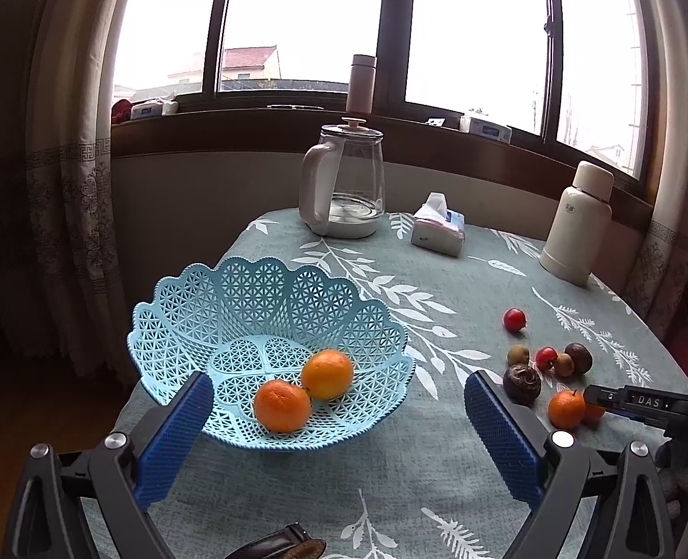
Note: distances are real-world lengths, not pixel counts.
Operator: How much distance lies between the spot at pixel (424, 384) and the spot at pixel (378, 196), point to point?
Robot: 14.7 in.
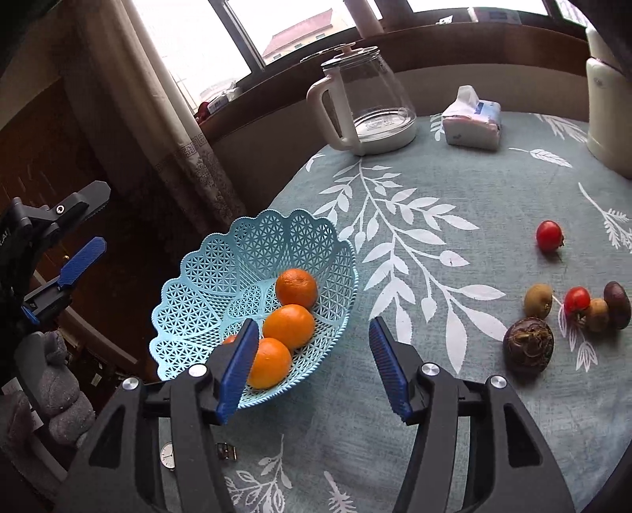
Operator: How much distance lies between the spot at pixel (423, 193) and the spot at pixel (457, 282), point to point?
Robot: 5.3 in.
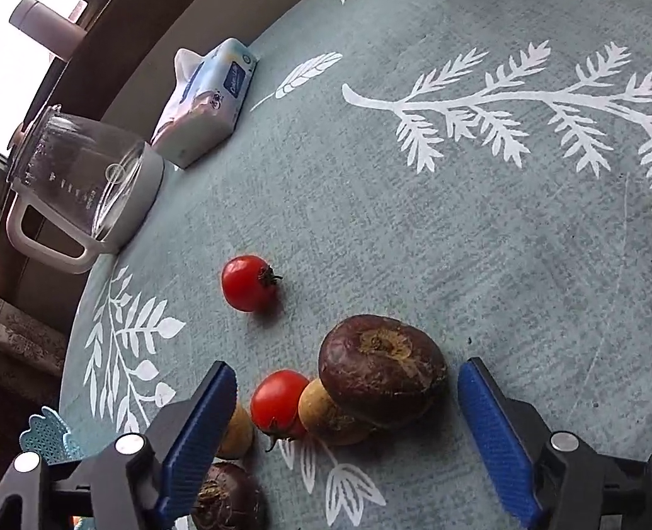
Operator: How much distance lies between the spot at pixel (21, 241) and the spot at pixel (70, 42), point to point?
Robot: 14.7 in.
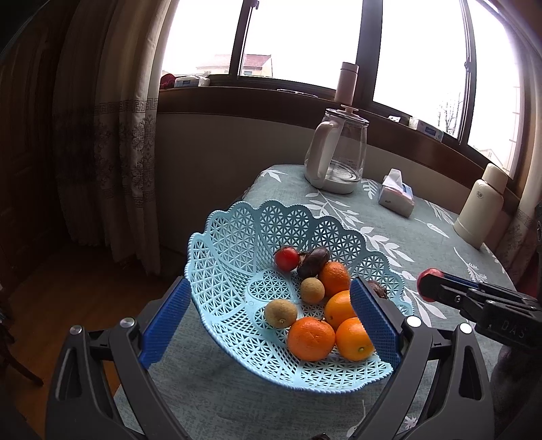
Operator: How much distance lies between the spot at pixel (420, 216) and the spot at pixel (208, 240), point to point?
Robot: 21.3 in.
